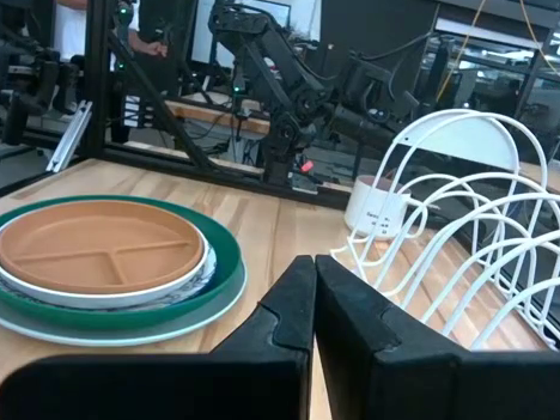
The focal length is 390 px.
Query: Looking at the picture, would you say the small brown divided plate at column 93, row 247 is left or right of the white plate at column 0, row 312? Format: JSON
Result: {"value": "right"}
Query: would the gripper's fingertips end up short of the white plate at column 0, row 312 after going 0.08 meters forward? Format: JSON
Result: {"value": true}
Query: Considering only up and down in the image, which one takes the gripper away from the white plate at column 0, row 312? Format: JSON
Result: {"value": "up"}
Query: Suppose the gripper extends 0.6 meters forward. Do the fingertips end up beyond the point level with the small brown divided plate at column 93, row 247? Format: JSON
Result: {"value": true}
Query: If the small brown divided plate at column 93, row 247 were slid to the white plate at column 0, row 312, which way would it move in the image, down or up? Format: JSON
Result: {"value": "down"}
